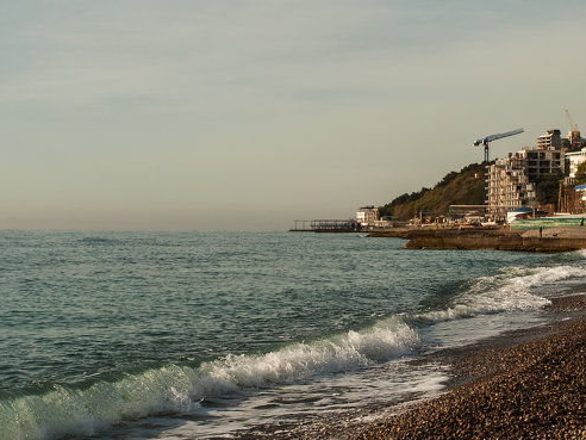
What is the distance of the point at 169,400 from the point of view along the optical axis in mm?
13118

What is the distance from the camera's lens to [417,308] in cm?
2684

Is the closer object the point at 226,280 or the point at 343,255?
the point at 226,280

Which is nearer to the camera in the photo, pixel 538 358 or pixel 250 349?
pixel 538 358

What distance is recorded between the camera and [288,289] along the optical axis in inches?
1403

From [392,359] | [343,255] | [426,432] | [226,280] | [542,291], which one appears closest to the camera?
[426,432]

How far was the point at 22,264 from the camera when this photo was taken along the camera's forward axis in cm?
5319

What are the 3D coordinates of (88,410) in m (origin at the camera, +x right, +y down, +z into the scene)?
(-2.97, 2.81, 12.23)

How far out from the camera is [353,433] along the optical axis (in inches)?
399

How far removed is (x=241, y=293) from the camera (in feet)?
108

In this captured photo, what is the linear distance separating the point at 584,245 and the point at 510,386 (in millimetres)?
62442

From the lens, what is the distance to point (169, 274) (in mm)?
45337

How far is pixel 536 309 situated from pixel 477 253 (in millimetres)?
48690

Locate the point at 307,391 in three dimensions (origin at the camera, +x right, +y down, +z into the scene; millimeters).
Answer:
(288, 2984, 13992)

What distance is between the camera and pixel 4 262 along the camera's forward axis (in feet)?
179

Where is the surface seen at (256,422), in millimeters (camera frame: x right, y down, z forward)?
(-494, 2923, 11696)

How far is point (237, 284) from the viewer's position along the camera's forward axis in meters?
38.3

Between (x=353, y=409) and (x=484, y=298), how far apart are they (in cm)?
1763

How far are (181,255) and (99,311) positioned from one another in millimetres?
47095

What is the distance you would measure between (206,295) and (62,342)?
13183 millimetres

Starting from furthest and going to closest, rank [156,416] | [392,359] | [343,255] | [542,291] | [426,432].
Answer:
[343,255] → [542,291] → [392,359] → [156,416] → [426,432]

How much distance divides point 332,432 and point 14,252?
6636 centimetres
